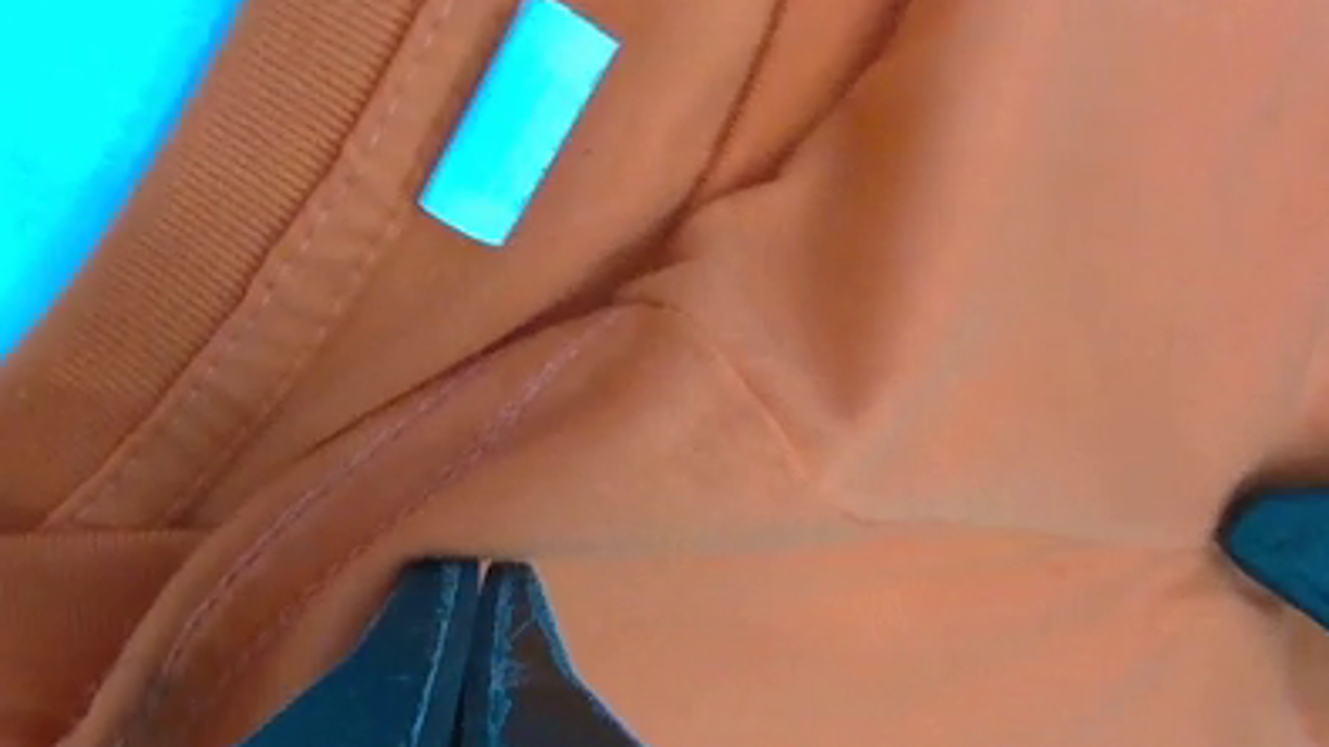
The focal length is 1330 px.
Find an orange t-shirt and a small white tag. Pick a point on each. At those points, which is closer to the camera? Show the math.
Orange t-shirt: pixel (1081, 149), depth ≈ 16.6 cm
Small white tag: pixel (543, 75), depth ≈ 13.7 cm
Compare the depths: 13.7 < 16.6
Closer to the camera: small white tag
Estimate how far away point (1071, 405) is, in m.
0.182
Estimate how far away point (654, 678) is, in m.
0.179
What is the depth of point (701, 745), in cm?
18.9
